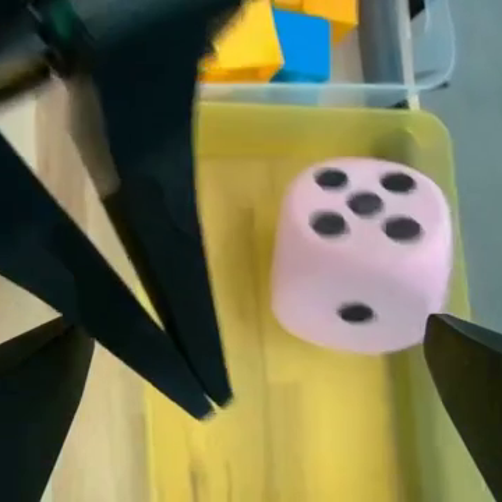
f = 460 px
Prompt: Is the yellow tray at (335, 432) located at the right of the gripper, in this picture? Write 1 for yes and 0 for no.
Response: 1

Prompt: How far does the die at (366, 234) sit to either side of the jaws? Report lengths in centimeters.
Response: Roughly 5.7 cm right.

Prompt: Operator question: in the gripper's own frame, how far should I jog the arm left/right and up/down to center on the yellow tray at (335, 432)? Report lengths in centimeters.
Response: Move the gripper 6.6 cm right and 15.8 cm down.

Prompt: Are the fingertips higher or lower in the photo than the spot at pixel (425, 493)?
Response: The fingertips are higher in the photo.

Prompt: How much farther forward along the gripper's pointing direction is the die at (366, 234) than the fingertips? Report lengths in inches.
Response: 4.0 in or so.

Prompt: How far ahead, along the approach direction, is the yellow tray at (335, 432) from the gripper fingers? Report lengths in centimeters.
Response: 14.0 cm or so.

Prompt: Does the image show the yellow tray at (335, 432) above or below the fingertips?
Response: In the image, the yellow tray at (335, 432) is below the fingertips.

